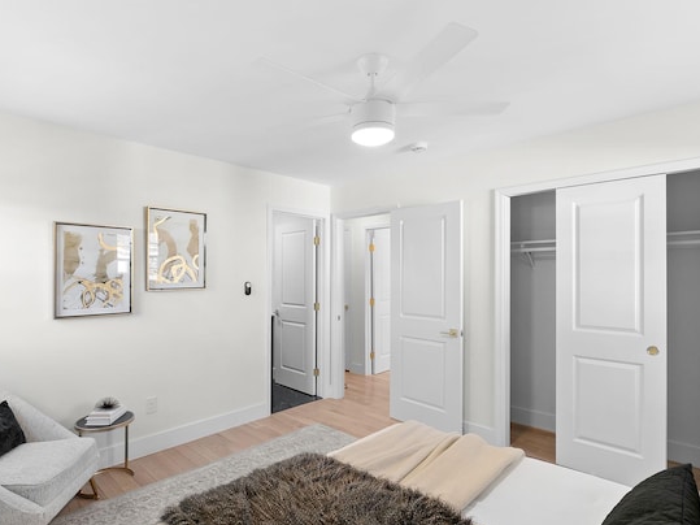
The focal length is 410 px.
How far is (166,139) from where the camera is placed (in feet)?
10.0

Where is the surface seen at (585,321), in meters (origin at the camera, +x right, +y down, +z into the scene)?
(1.68, 0.42, 3.05)

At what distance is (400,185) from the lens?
161 inches

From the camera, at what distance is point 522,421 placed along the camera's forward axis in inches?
160

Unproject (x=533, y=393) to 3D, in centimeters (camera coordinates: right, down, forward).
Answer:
(173, 124, 403)

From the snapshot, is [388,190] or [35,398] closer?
[35,398]

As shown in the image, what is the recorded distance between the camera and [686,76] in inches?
89.0

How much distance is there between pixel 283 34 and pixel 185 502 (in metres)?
1.93

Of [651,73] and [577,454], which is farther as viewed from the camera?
[577,454]

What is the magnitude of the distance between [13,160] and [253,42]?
192 centimetres

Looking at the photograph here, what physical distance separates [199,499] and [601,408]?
8.98 ft

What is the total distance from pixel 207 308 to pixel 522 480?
2742 millimetres

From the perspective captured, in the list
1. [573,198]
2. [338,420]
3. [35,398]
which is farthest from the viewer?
[338,420]

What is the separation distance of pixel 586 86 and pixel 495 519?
7.28ft

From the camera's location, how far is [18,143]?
252 cm

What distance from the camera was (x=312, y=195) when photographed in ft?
14.9

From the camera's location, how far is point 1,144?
96.6 inches

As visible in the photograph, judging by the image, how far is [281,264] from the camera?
17.3ft

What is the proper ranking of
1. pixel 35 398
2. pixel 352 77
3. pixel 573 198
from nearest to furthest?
pixel 352 77 < pixel 35 398 < pixel 573 198

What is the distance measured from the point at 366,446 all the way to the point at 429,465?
335 millimetres

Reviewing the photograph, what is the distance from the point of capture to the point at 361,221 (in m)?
5.73

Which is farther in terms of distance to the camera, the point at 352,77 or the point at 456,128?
the point at 456,128

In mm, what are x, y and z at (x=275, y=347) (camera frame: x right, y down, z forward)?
(-988, 1120, 5336)
